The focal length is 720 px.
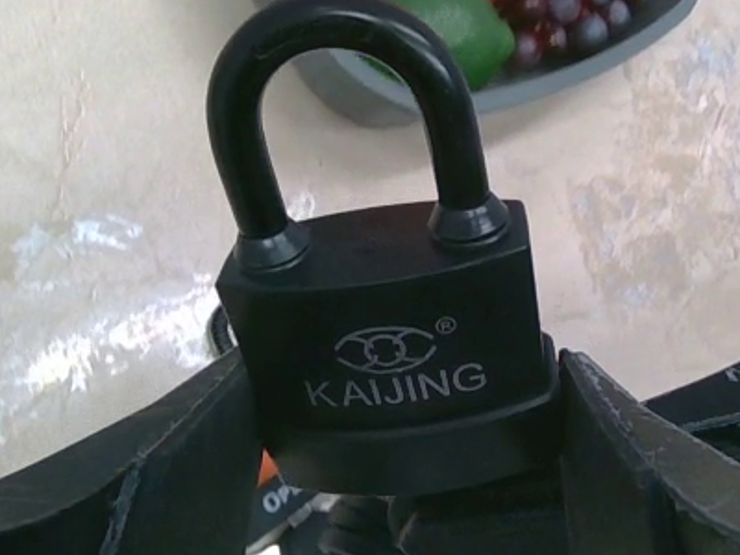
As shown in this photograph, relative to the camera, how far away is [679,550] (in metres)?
0.07

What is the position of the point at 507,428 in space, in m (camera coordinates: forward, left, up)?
(0.126, -0.024, -0.026)

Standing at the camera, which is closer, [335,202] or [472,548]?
[472,548]

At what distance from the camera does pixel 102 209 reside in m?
0.29

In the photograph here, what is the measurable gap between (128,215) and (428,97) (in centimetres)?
21.8

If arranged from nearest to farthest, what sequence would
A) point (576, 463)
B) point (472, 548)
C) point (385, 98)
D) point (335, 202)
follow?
point (576, 463), point (472, 548), point (385, 98), point (335, 202)

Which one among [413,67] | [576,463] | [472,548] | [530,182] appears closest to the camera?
[413,67]

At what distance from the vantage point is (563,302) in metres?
0.37

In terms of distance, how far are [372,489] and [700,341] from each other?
0.33 meters

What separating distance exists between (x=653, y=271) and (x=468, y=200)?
1.053ft

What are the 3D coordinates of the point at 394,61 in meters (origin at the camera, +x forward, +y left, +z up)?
(0.104, -0.004, 0.031)

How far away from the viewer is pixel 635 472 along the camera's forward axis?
3.42 inches

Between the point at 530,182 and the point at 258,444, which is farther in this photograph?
the point at 530,182

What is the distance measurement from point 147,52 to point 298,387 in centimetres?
23.3

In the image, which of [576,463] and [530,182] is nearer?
[576,463]

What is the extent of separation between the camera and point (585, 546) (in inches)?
4.65

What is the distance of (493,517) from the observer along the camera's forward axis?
0.14 metres

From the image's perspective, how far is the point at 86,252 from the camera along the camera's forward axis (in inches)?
11.37

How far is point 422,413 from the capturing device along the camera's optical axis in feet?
0.41

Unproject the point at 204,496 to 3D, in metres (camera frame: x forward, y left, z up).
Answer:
(0.112, 0.024, -0.033)

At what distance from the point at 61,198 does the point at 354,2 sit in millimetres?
220

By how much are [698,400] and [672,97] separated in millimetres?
349

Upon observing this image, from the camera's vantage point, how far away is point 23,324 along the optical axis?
0.28 metres
